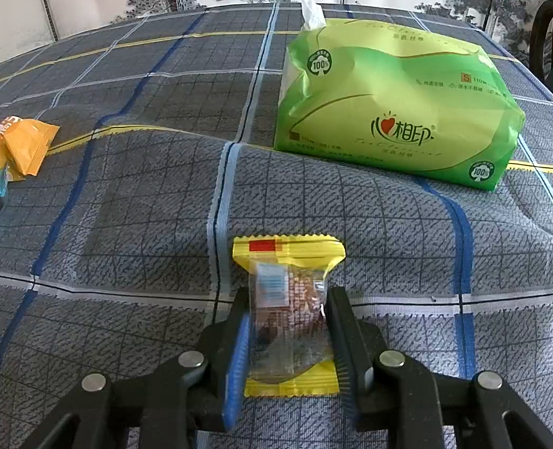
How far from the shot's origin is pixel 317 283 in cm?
10.6

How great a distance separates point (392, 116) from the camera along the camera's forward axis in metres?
0.145

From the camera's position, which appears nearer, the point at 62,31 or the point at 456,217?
the point at 456,217

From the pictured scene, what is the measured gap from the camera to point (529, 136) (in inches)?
7.94

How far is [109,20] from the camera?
793 mm

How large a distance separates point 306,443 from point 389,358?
5.3 centimetres

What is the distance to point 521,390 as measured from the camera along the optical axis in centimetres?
9.5

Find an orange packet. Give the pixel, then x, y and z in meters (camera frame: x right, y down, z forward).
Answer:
[23, 144], at (-0.181, -0.054, 0.175)

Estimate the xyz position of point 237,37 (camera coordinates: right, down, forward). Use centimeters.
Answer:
(-4.6, -20.7, 31.9)

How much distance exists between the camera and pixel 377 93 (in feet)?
0.476

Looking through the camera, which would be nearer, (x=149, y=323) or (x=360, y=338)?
(x=360, y=338)

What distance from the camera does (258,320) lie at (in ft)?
0.328

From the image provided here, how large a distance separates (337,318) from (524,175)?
0.180m

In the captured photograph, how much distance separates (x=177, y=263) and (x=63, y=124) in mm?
186

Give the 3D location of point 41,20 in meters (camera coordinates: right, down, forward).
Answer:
(-0.831, -0.692, 0.743)

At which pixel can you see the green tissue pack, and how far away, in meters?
[397, 110], 0.144 meters

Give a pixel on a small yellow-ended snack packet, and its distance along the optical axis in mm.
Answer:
(288,301), 101 mm

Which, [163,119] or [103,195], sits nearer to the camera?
[103,195]

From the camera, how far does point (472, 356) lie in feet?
0.357

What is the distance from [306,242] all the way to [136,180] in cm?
10.7
